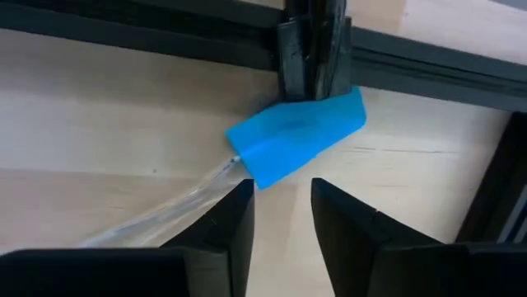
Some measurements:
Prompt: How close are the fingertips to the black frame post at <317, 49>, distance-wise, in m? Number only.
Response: 0.055

